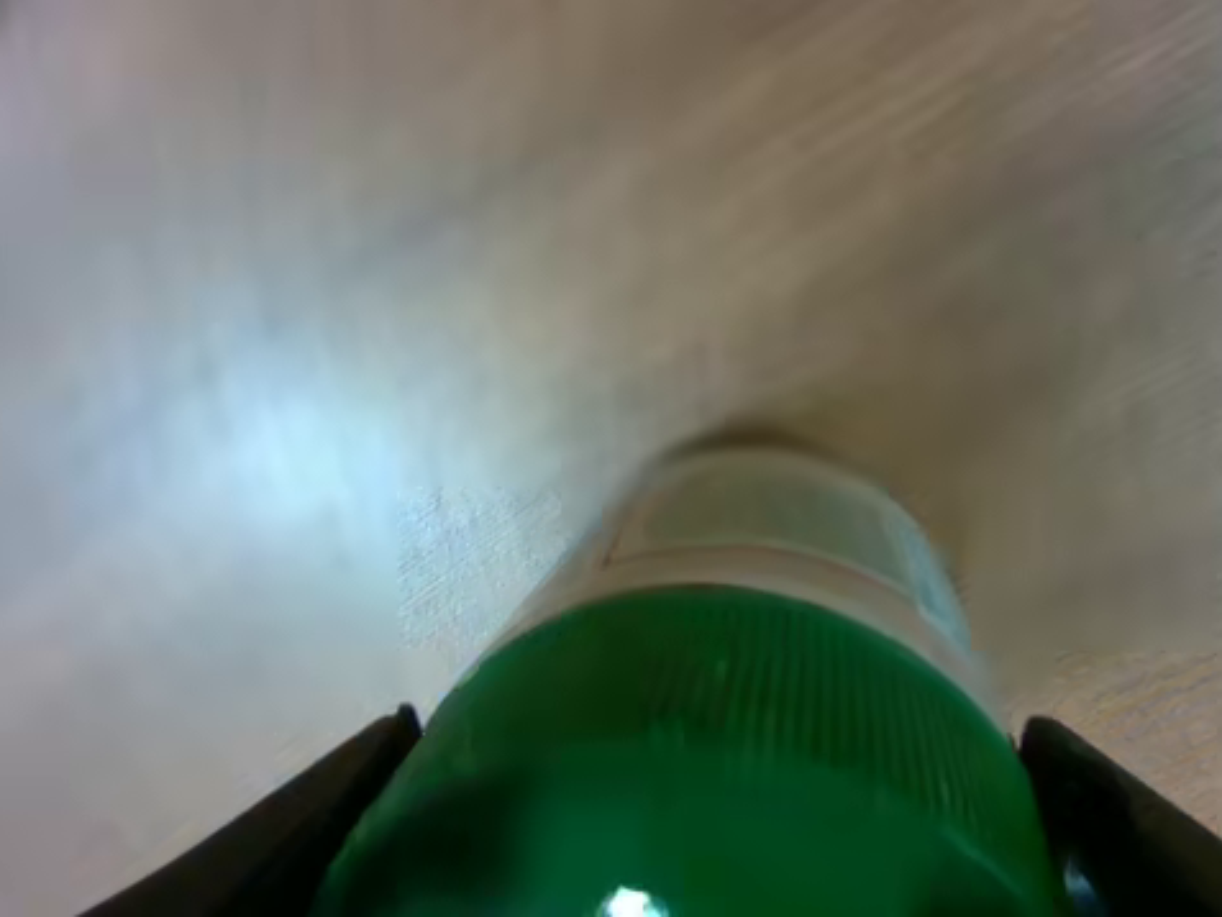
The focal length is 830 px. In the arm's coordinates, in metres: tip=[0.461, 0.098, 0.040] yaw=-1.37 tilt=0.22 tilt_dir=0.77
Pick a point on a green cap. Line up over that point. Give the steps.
Green cap: pixel (726, 741)
Where the gripper would land: (754, 581)
Error right in the image ≈ 0.004 m
Error up in the image ≈ 0.020 m, after correcting for the viewing angle (in raw pixels, the point is below the landing spot)
Image right, in the arm's axes = (cos(yaw), sin(yaw)) = (cos(-1.37), sin(-1.37)) = (0.199, -0.980)
Image up, in the arm's axes = (-sin(yaw), cos(yaw)) = (0.980, 0.199)
Move = error right × image right + error up × image up = 0.004 × (0.199, -0.980) + 0.020 × (0.980, 0.199) = (0.020, 0.000) m
Target = tip + move = (0.461, 0.098) + (0.020, 0.000) = (0.481, 0.098) m
Distance to move = √(0.020² + 0.000²) = 0.02000 m
Already lined up (within 0.02 m)? 0.02000 ≥ 0.02, so no
